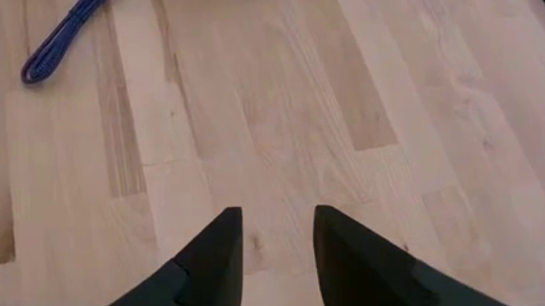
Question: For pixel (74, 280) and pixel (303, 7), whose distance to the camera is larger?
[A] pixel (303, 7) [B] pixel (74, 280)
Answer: A

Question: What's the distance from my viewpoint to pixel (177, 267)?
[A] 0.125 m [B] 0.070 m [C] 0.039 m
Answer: B

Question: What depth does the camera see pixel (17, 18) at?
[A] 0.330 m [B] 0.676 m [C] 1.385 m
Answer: A

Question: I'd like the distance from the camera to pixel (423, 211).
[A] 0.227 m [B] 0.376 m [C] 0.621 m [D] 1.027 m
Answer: B

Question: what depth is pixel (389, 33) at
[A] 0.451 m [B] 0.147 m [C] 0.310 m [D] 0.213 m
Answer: A

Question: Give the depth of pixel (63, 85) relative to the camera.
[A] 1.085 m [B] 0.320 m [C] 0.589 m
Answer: B

